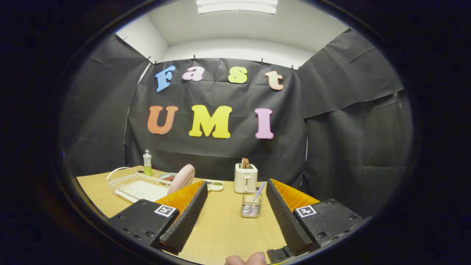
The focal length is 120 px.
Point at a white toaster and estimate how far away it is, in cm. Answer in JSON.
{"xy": [246, 177], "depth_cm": 58.8}
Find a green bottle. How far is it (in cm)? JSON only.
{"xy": [147, 163], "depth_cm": 59.8}
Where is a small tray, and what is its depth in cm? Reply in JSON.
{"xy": [215, 184], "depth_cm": 68.0}
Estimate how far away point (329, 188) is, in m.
0.580
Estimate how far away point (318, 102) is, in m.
0.829
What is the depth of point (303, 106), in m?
1.047
